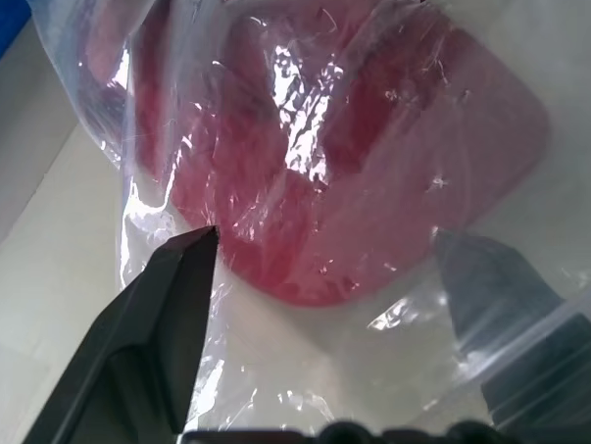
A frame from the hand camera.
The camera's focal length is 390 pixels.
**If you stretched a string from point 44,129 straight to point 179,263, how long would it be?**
16.1 cm

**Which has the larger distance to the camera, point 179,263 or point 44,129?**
point 44,129

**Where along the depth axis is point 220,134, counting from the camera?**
12.9 cm

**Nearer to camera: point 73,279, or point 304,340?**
point 304,340

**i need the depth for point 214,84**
12.9 cm

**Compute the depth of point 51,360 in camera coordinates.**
14.3 cm

